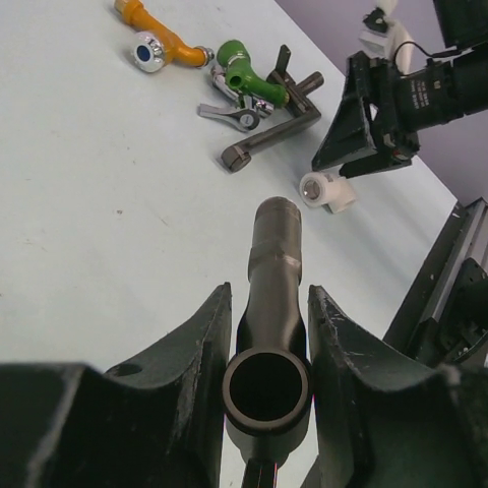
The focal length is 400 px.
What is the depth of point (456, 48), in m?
0.36
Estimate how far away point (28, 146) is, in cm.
30.3
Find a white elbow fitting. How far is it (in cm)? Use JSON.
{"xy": [320, 188], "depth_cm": 43.6}
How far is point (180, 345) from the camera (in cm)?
8.8
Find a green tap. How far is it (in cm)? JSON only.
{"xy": [233, 56], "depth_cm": 47.0}
